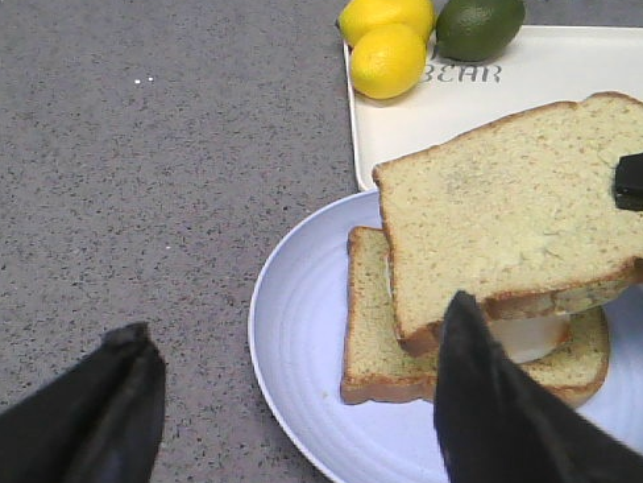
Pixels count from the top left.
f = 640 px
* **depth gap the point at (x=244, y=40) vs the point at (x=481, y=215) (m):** 0.32
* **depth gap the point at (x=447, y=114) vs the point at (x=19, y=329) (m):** 0.16
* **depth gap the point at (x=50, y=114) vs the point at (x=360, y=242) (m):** 0.13
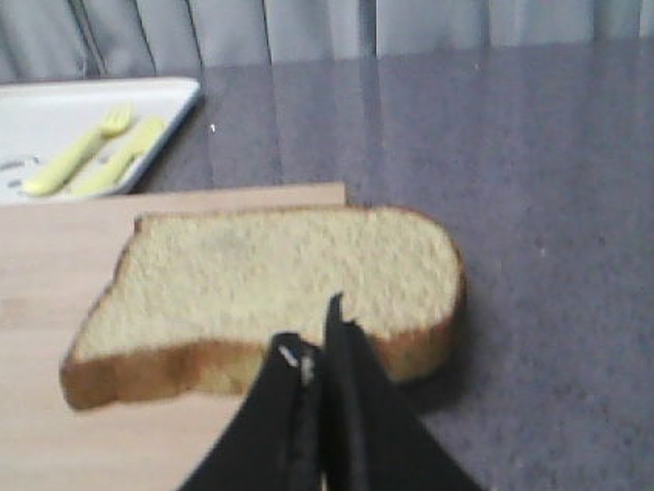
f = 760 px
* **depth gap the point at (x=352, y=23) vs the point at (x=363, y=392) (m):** 0.65
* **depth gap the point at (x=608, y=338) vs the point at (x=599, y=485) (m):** 0.06
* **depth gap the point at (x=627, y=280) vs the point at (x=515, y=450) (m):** 0.09
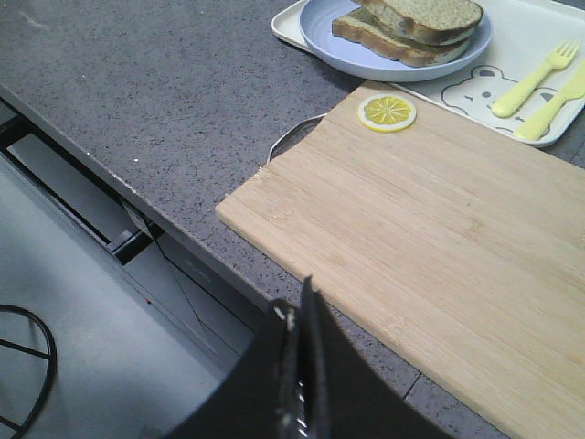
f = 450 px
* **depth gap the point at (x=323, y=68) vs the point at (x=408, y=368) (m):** 0.23
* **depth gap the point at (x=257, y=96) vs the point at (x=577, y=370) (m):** 0.23
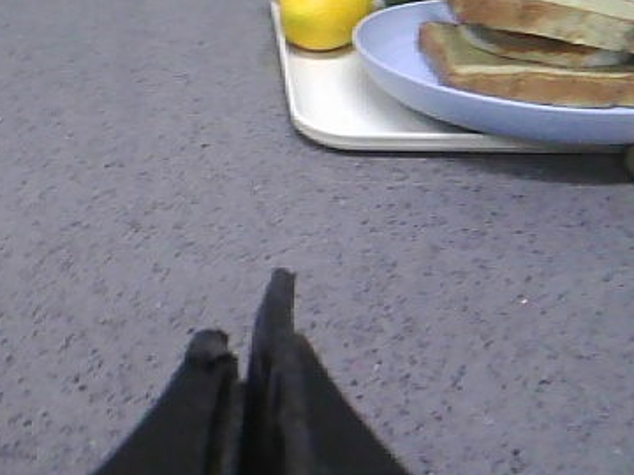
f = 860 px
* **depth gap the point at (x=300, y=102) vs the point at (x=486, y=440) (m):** 0.21
